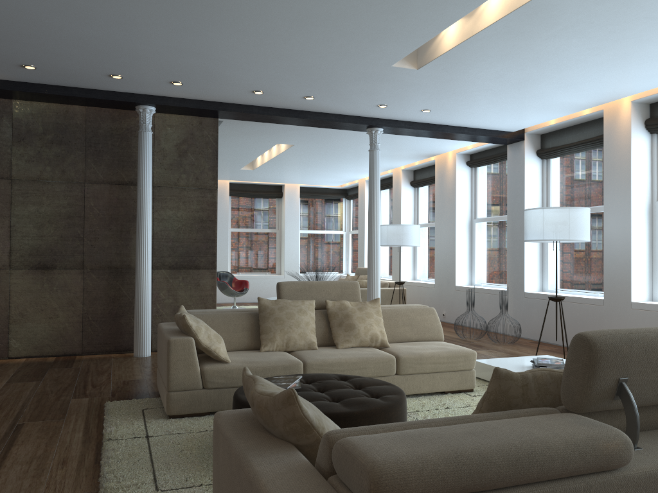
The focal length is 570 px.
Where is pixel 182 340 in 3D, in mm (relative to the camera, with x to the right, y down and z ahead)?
(-1036, 664, 4019)

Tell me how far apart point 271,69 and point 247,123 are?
2369 millimetres

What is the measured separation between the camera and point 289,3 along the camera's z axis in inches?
162

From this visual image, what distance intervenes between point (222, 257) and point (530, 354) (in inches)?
343

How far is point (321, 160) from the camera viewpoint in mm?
10798

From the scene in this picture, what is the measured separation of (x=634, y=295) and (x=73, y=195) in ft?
21.6

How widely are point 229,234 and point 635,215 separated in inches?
387

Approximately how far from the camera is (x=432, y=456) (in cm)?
138

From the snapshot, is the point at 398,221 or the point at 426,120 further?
the point at 398,221

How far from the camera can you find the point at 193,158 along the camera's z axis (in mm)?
7073

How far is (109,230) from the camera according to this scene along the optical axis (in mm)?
6716

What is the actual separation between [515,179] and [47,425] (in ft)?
22.8

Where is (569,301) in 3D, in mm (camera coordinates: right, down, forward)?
(3148, 719, 7456)

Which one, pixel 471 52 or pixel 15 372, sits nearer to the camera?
pixel 471 52

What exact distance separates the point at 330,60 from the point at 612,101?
12.2ft

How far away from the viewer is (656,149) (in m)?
6.67

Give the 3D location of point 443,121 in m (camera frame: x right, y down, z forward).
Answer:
(1.53, -1.68, 7.66)

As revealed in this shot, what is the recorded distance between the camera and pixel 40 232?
254 inches

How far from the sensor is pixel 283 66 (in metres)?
5.48

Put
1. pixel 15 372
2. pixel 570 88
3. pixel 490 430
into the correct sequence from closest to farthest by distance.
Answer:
pixel 490 430
pixel 15 372
pixel 570 88

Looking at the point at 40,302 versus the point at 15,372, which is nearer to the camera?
the point at 15,372

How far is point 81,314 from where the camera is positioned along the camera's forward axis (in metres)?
6.60

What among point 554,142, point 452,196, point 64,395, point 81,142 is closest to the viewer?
point 64,395
